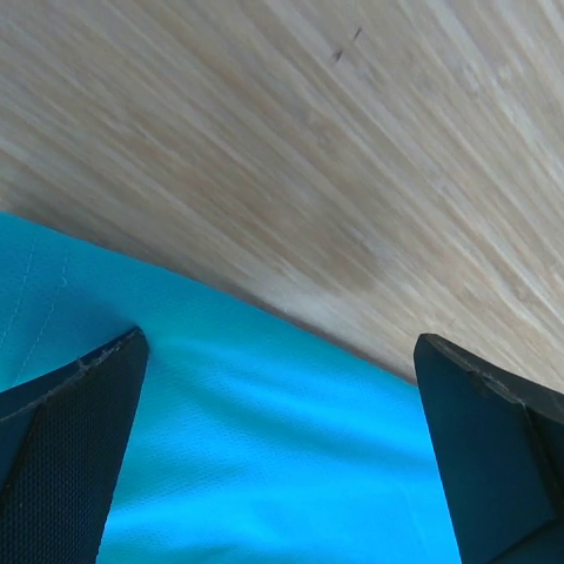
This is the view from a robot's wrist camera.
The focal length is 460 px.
- Is the teal cloth located at [268, 469] positioned less than 4.2 in from the arm's fingertips?
= Yes.
